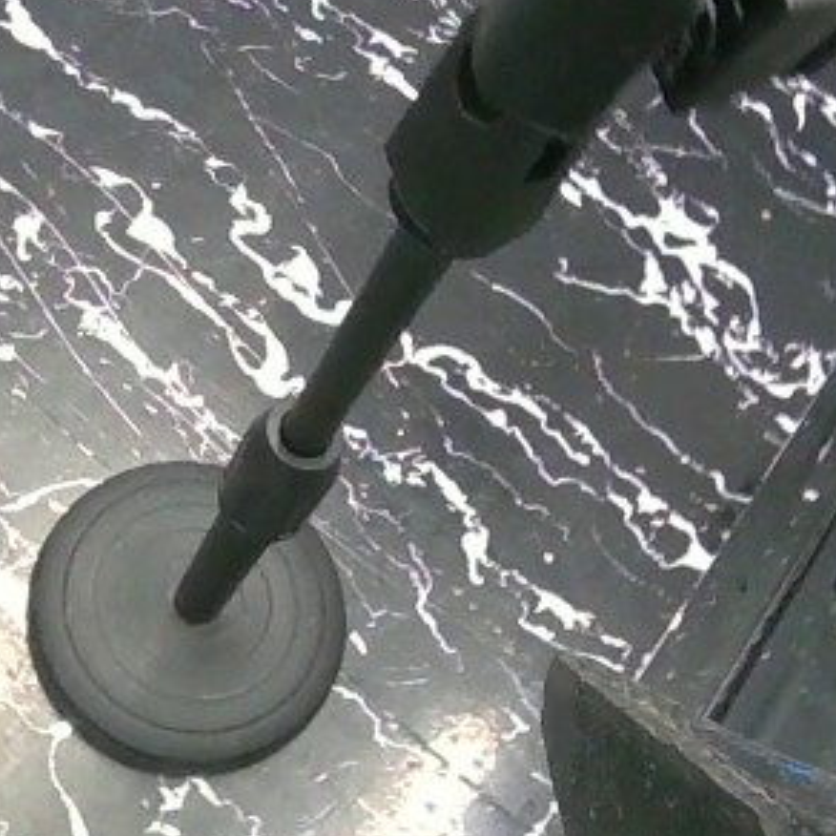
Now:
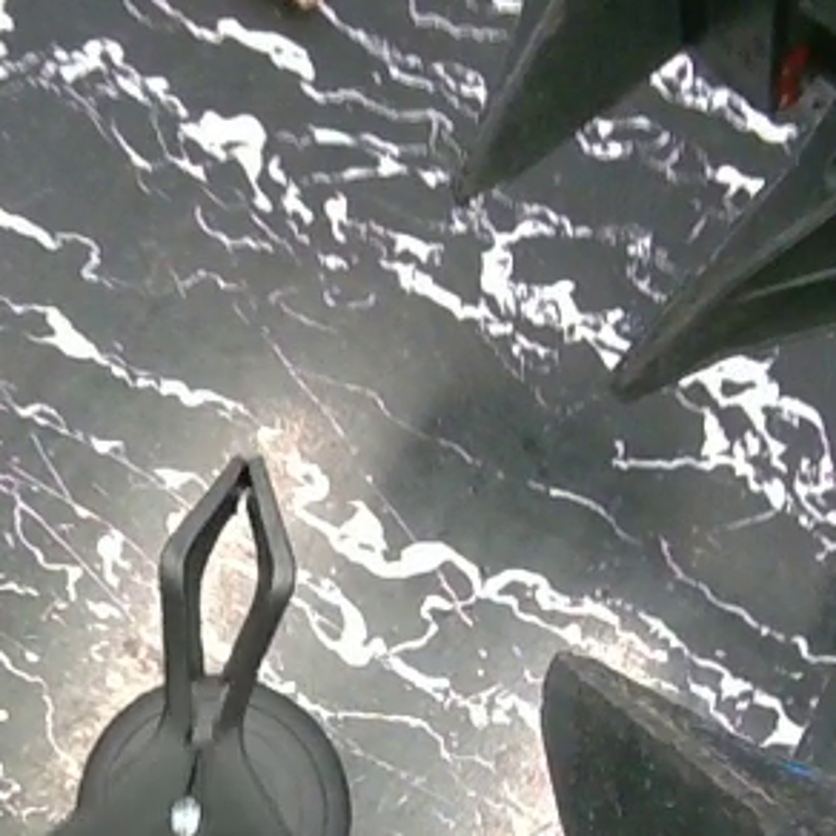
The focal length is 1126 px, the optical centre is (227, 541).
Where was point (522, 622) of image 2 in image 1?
[449, 396]
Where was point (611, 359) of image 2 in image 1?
[566, 189]
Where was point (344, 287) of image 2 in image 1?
[316, 59]
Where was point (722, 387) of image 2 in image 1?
[665, 238]
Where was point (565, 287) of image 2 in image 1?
hidden
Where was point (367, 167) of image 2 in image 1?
out of view
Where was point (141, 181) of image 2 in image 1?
out of view
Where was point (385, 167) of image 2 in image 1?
out of view
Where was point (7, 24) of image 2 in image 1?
out of view
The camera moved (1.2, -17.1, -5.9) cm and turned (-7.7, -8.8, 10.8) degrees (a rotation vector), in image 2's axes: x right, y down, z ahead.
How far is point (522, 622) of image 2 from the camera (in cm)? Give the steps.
Same point in image 1: (449, 396)
Lens distortion: small
Corrected for the turn = (449, 396) rotated by (7.7, 8.8, -10.8) degrees = (596, 170)
Parallax in y = 170 - 622 = -452 px
Pixels from centre = 170 - 541 = -371 px
Depth = (focal length * move down - pixels from centre * move ahead) / parallax = (1126 * (-17.1) - (-371) * (-5.9)) / (-452) = (-19254.6 - 2188.9) / (-452) = -21443.5 / (-452) = 47.4 cm
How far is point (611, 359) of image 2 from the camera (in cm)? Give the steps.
Same point in image 1: (566, 189)
Lens distortion: small
Corrected for the turn = (566, 189) rotated by (7.7, 8.8, -10.8) degrees = (693, -95)
Parallax in y = -95 - 359 = -454 px
Pixels from centre = -95 - 541 = -636 px
Depth = (focal length * move down - pixels from centre * move ahead) / parallax = (1126 * (-17.1) - (-636) * (-5.9)) / (-454) = (-19254.6 - 3752.4) / (-454) = -23007 / (-454) = 50.7 cm
